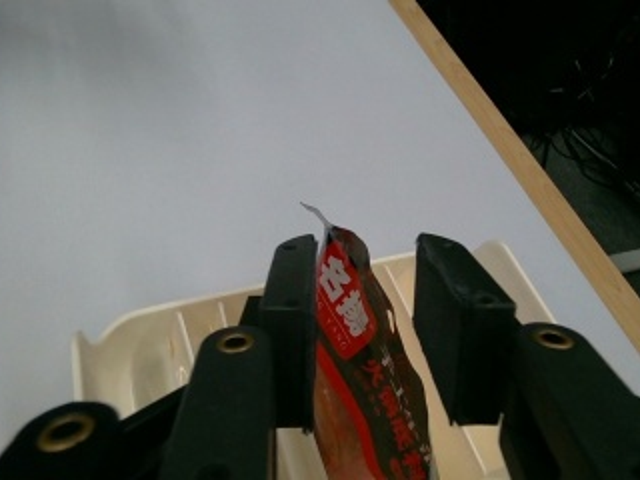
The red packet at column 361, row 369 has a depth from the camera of 6.7 in.
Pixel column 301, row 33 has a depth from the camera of 19.2 in.
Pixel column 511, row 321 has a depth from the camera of 2.9 in.
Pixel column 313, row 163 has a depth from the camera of 15.1 in.
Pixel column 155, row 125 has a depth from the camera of 14.2 in.
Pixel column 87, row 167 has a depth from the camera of 12.7 in.
